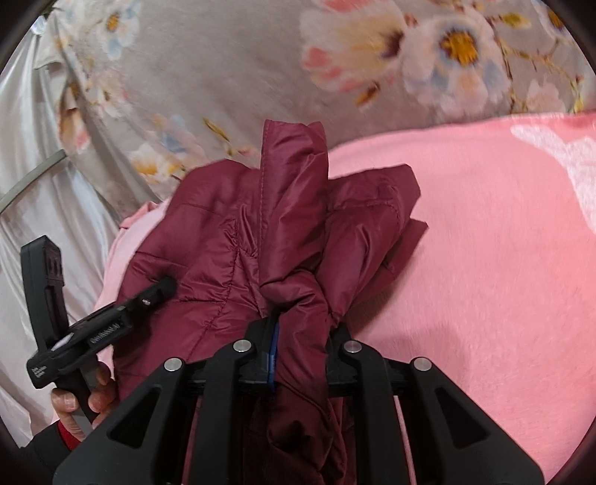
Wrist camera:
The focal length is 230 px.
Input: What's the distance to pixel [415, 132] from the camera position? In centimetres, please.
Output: 32.1 cm.
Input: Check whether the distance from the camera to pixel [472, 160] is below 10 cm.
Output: No.
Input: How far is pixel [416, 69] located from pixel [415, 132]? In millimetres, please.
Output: 113 mm.
